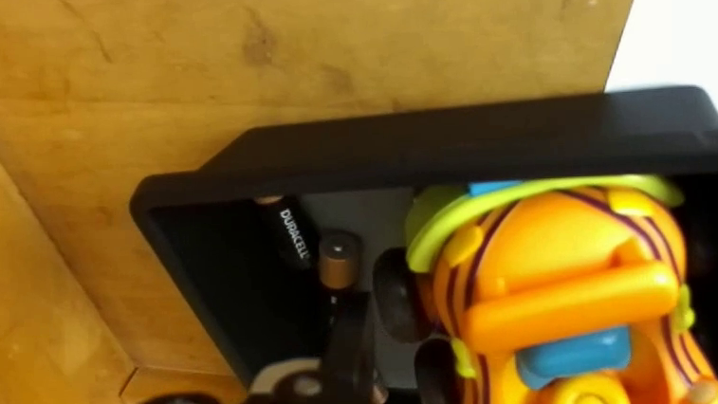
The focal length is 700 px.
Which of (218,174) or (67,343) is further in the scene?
(67,343)

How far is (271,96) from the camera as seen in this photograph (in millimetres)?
228

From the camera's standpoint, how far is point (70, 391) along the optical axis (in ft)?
1.073

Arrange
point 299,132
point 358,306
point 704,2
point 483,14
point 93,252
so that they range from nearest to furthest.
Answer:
point 358,306 → point 704,2 → point 483,14 → point 299,132 → point 93,252

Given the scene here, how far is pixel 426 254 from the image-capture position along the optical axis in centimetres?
17.8

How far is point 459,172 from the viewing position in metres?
0.161

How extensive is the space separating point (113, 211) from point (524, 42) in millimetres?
181

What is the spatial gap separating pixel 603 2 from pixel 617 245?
0.211 feet

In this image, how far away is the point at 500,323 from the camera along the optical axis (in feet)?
0.518

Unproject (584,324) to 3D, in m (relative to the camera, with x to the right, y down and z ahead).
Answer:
(0.052, 0.029, 0.156)

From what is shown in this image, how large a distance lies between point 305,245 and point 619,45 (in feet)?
0.410

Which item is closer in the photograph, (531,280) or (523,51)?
(531,280)

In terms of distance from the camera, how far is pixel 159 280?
0.312m

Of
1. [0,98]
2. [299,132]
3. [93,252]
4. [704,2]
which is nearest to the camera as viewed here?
[704,2]

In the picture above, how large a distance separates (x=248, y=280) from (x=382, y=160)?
91 mm

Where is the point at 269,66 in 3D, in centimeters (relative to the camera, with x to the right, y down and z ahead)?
(-2.7, -4.2, 22.0)

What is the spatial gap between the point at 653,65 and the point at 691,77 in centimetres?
1.1

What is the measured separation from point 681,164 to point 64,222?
0.250 meters

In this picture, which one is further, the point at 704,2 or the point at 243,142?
the point at 243,142

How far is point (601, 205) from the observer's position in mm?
158

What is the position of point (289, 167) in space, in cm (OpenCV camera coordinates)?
(-1.8, -0.9, 18.4)

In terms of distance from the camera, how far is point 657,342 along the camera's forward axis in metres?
0.165

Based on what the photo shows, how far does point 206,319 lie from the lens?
0.231 m
